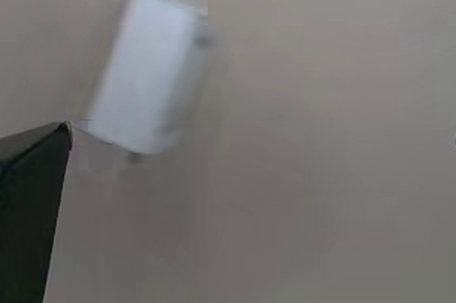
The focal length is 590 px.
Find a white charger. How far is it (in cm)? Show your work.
Position in the image: (139, 111)
Edges: (122, 148), (181, 3)
Size in pixels = √((181 − 122)² + (148 − 3)²) = 157 px
Actual size ≈ 4.4 cm
Distance from the camera = focal length × actual size ÷ size in pixels = 590 × 4.4 ÷ 157 = 16.5 cm
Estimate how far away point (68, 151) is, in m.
0.102
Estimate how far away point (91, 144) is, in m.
0.203
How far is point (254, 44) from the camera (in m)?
0.190
